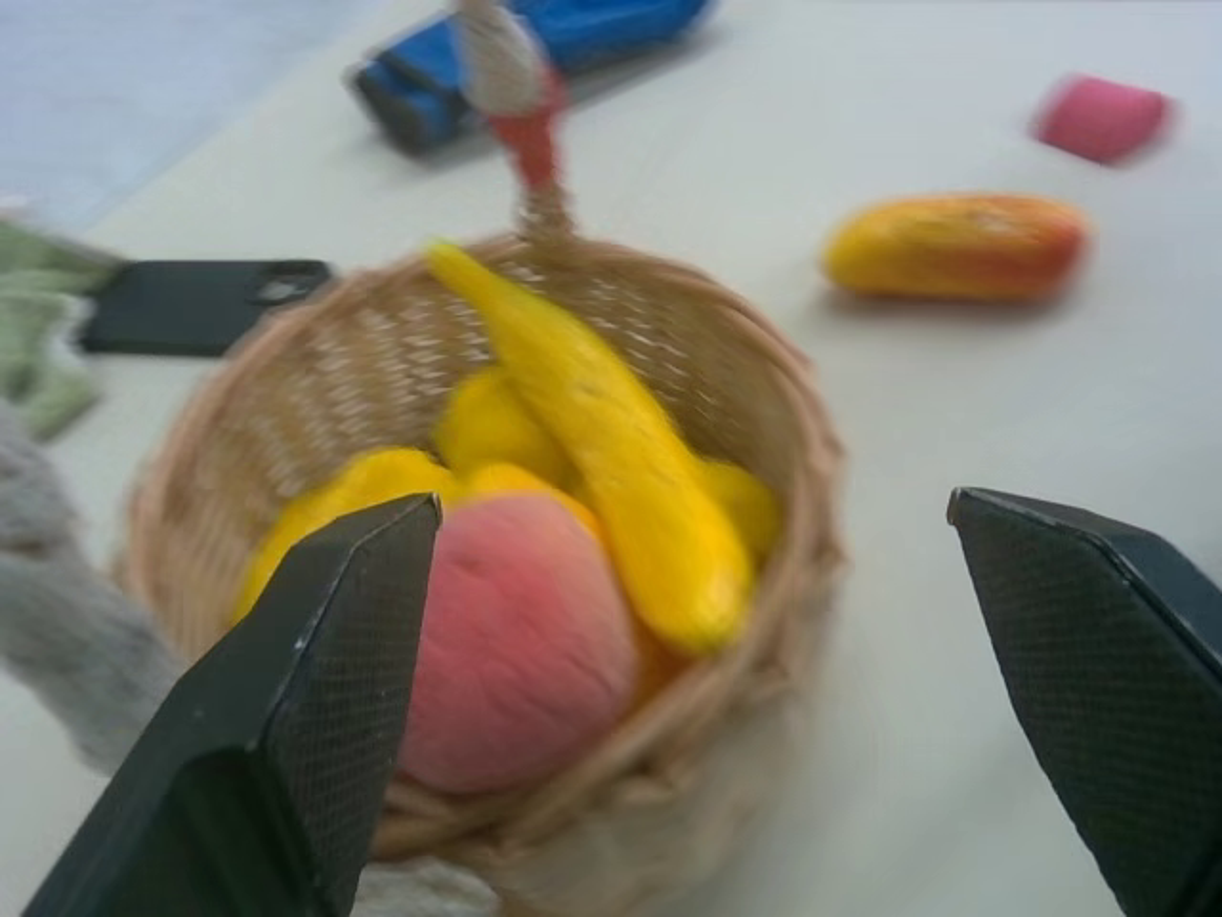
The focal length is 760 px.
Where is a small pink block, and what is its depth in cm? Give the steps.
Pixel: (1098, 119)
Opposite edges: (1043, 106), (1159, 135)
Size in the image = √((1159 − 1043)² + (135 − 106)²) = 120 px
Actual size ≈ 6.7 cm
Distance from the camera = focal length × actual size ÷ size in the image = 760 × 6.7 ÷ 120 = 42.4 cm
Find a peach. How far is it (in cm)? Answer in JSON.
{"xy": [514, 644], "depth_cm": 15.8}
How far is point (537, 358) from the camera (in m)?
0.270
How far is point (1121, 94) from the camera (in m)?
0.433
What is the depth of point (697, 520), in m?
0.209
